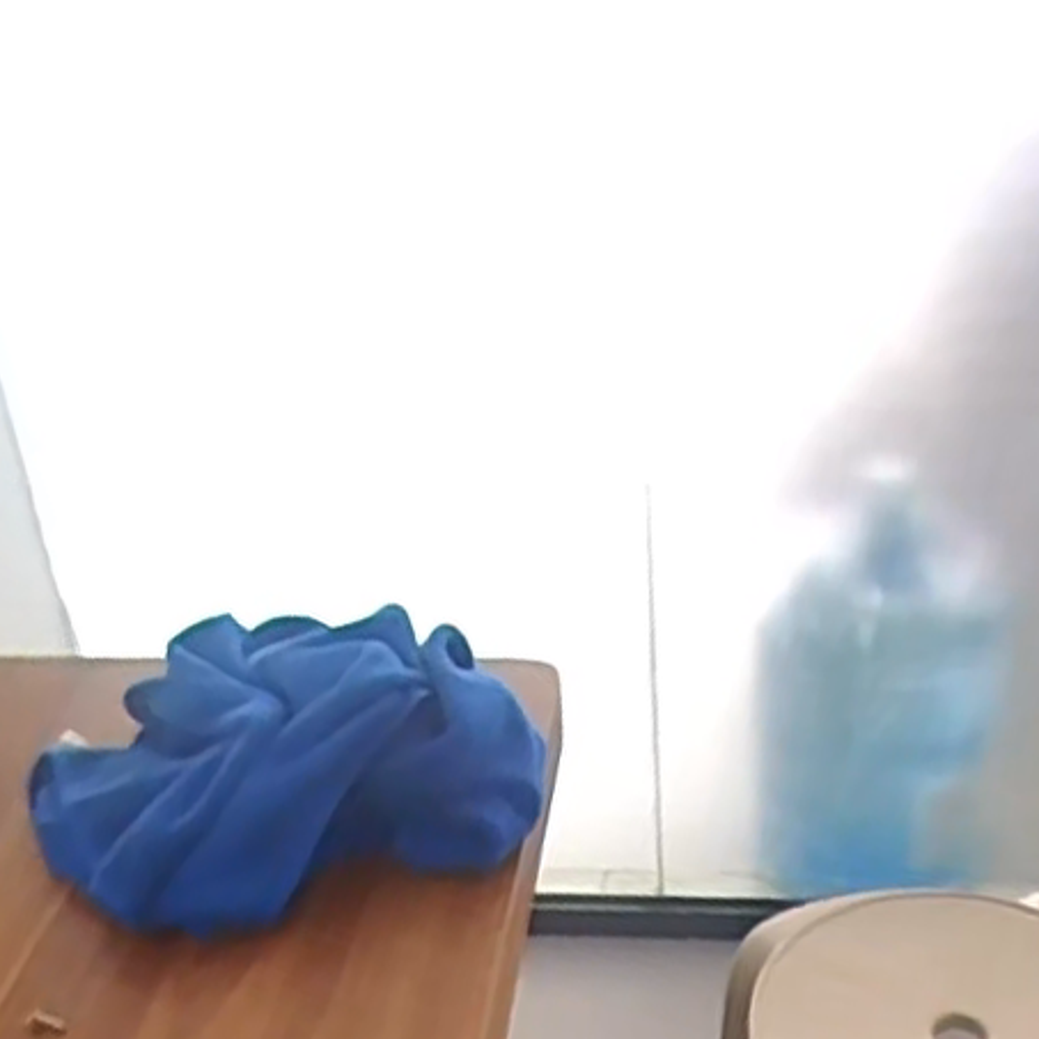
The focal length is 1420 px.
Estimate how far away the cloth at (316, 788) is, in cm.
58.6
